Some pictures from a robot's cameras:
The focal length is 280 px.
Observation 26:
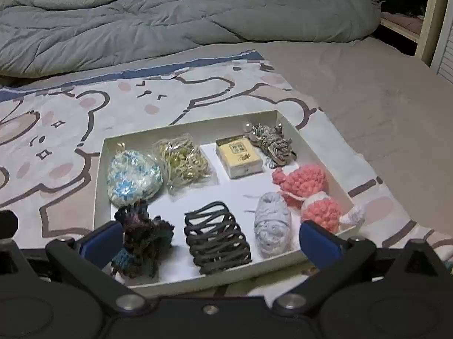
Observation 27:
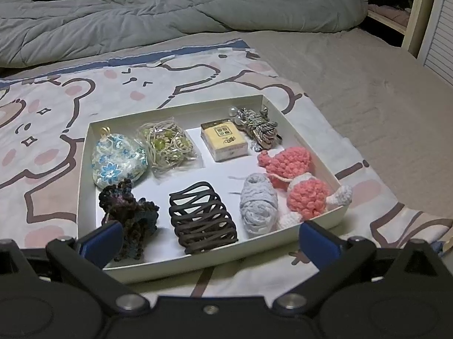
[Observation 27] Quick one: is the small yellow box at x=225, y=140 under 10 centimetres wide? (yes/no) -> Yes.
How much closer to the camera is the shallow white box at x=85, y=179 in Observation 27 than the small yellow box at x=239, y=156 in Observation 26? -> 7.4 centimetres.
